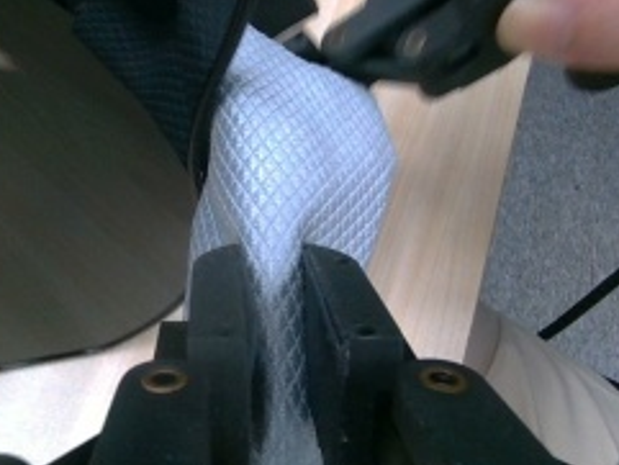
The grey quilted cloth at (304, 168) is at a depth of 10.3 cm.
The depth at point (330, 163) is 10.9 cm.
The distance from the camera to point (592, 427) comes out to 31.2 cm.
From where the picture was taken, point (545, 127) is about 119.4 cm away.
